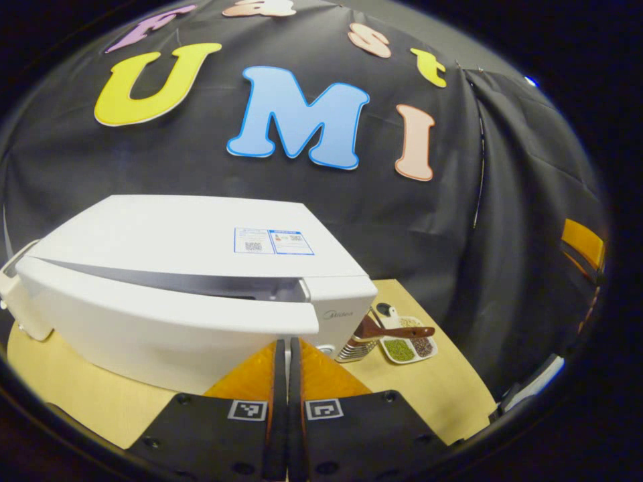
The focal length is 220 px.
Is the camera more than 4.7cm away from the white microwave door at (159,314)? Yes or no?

yes

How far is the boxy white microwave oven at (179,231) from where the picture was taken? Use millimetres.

224mm

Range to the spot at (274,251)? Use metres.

0.236m

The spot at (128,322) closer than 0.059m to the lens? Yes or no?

no

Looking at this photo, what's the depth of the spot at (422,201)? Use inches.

26.4in

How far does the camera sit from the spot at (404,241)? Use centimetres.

71.1cm

